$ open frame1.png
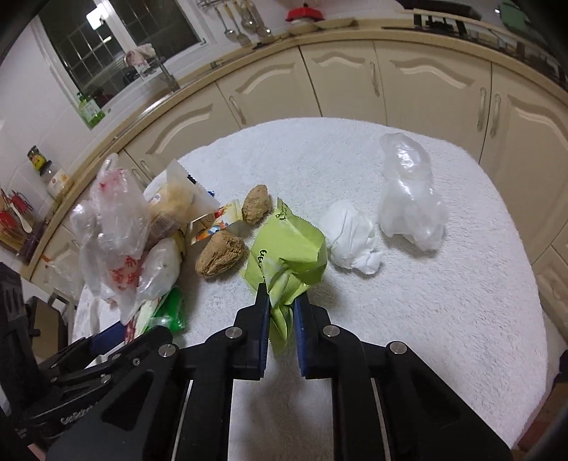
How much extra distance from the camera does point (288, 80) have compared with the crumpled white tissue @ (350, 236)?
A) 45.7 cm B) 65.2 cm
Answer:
B
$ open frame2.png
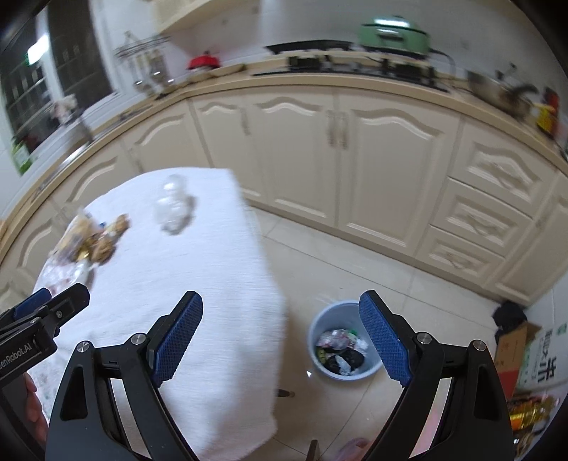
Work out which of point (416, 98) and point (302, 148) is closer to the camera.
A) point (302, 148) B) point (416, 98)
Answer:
B
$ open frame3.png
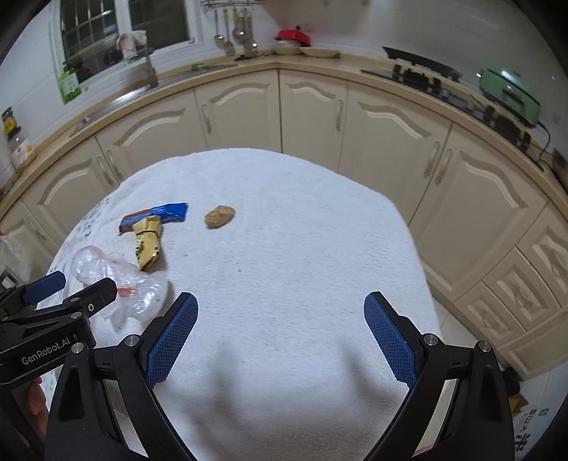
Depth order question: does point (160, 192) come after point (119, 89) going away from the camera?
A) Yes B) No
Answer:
B
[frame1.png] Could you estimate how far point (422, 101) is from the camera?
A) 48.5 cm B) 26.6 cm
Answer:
A
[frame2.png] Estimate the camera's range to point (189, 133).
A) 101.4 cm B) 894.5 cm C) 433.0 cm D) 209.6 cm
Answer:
A
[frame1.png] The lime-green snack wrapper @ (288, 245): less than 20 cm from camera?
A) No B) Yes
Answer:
B
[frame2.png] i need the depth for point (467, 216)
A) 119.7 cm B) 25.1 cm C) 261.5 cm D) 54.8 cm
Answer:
D
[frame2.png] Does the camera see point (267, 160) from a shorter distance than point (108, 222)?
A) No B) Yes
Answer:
A
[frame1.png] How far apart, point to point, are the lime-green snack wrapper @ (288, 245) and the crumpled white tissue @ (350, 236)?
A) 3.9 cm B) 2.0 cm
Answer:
A
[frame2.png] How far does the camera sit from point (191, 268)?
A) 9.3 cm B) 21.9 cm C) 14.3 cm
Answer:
B
